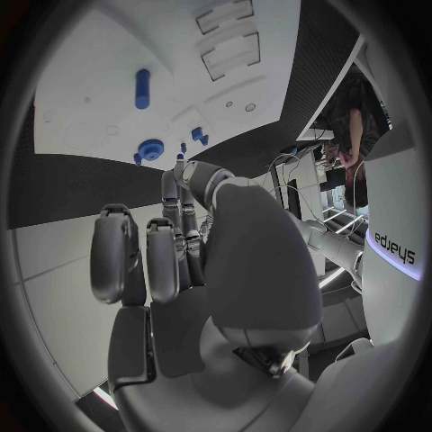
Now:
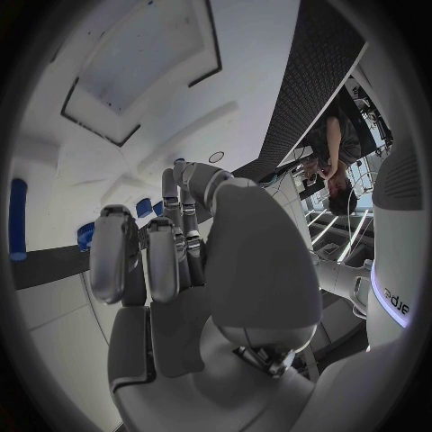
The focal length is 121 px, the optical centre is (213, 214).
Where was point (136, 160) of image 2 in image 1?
[207, 93]
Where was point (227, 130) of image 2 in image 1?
[259, 90]
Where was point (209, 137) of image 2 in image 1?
[248, 92]
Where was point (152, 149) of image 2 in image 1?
[218, 90]
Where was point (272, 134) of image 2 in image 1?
[289, 102]
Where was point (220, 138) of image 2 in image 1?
[255, 94]
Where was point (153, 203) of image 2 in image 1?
[201, 133]
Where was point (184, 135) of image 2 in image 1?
[236, 87]
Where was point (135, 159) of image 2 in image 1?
[207, 93]
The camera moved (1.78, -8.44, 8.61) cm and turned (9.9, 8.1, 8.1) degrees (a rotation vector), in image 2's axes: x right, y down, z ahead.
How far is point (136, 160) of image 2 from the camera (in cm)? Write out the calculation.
Same point in image 1: (207, 93)
Lens distortion: too large to triangulate
Depth ≈ 9.4 cm
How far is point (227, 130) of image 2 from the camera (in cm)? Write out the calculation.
Same point in image 1: (259, 90)
Lens distortion: too large to triangulate
Depth ≈ 11.8 cm
